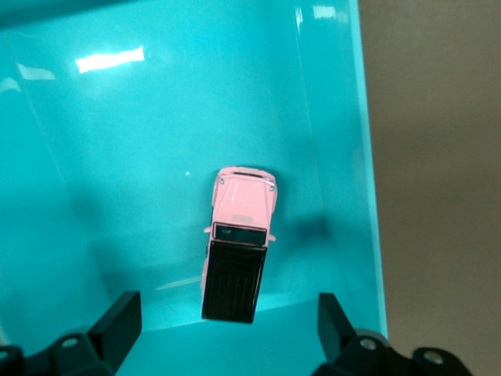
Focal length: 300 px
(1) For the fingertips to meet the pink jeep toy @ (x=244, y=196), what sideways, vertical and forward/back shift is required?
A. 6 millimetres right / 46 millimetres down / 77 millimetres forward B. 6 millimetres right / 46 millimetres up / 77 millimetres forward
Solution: B.
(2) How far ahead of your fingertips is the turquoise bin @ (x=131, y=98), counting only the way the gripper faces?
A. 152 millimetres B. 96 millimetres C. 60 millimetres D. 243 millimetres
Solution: B.
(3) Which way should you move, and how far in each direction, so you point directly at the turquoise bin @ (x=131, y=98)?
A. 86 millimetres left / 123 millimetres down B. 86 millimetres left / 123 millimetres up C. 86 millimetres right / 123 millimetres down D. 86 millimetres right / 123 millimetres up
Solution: B.
